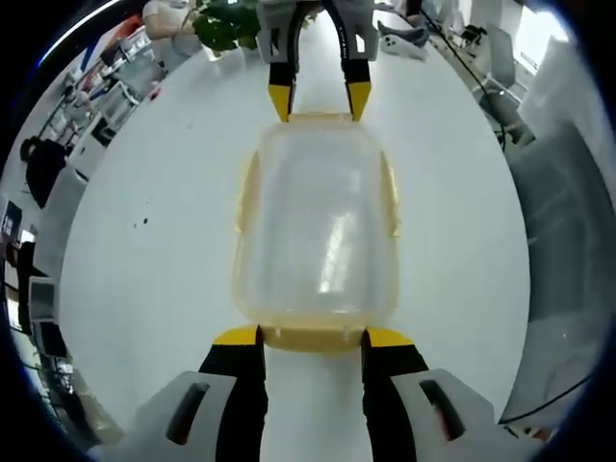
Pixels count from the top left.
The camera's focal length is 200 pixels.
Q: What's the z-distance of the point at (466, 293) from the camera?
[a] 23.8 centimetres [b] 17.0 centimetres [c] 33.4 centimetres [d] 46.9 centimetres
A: b
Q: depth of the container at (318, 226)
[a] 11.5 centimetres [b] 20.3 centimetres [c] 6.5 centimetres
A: b
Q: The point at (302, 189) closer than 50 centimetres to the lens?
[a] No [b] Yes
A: b
